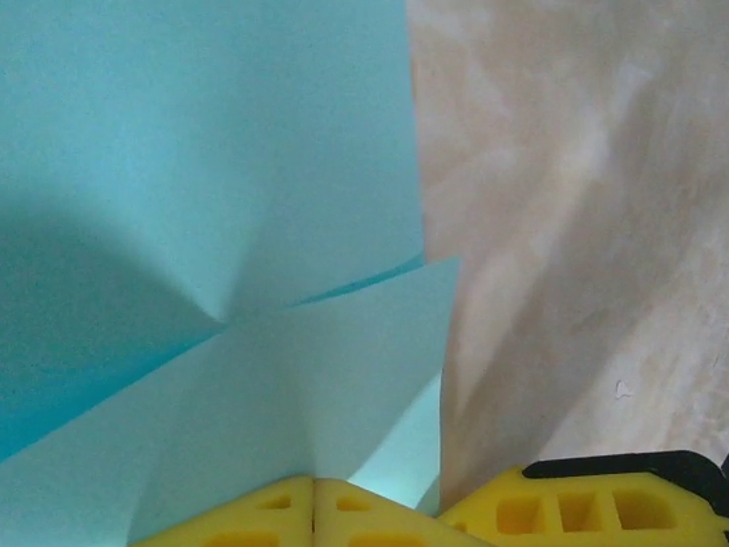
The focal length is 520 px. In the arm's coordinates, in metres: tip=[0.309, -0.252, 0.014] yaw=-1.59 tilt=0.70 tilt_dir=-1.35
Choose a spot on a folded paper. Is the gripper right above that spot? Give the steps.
Folded paper: pixel (158, 163)
Where the gripper would land: (312, 504)
Error right in the picture ≈ -0.024 m
Error up in the picture ≈ 0.059 m
Picture right, in the arm's axes = (cos(yaw), sin(yaw)) = (cos(-1.59), sin(-1.59)) = (-0.019, -1.000)
Picture up, in the arm's axes = (-sin(yaw), cos(yaw)) = (1.000, -0.019)
Move = error right · picture right + error up · picture up = -0.024 · (-0.019, -1.000) + 0.059 · (1.000, -0.019) = (0.059, 0.023) m
New position = tip + move = (0.309, -0.252) + (0.059, 0.023) = (0.368, -0.229) m
Distance to move = √(0.059² + 0.023²) = 0.063 m
Lined up (within 0.02 m)? 0.063 ≥ 0.02, so no
